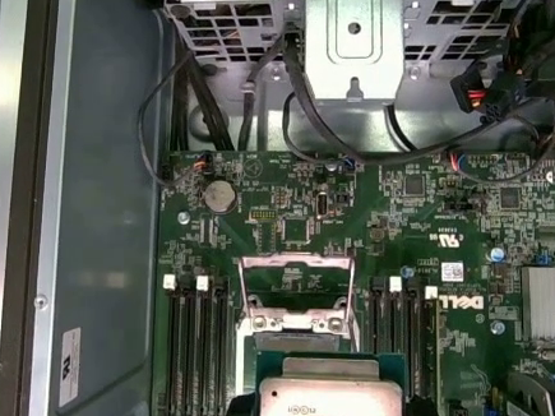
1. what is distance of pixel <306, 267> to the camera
It's 32.0 centimetres away.
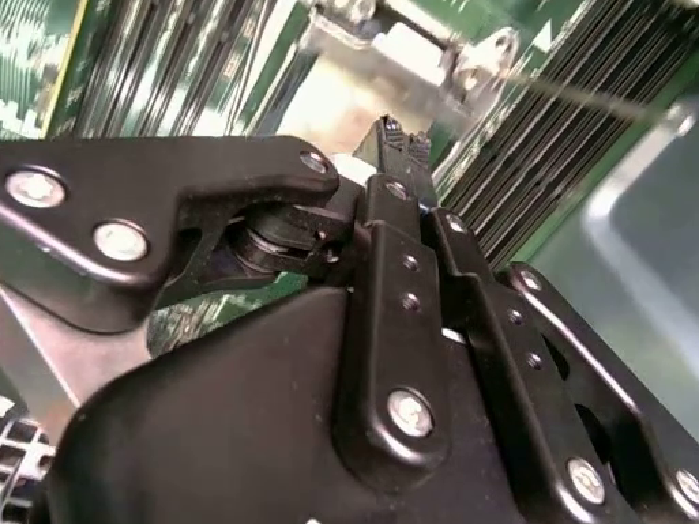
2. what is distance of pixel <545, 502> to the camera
It's 7.0 centimetres away.
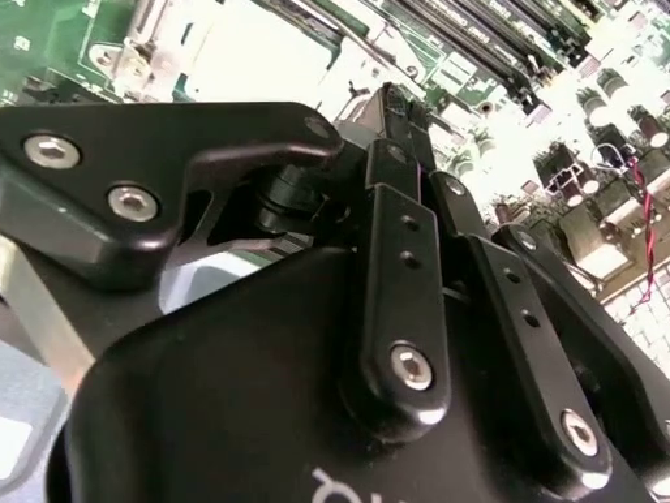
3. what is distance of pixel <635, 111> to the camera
It's 19.0 centimetres away.
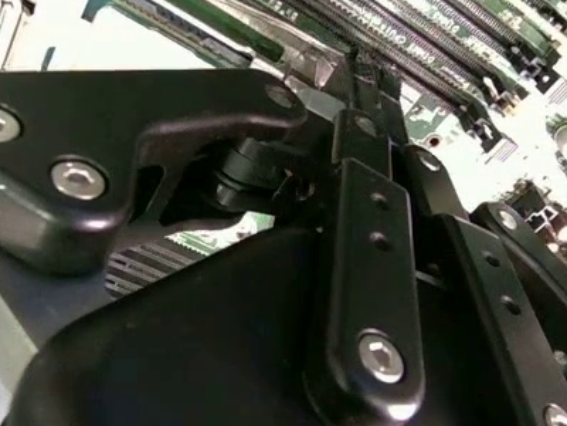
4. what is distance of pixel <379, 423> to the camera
It's 6.4 centimetres away.
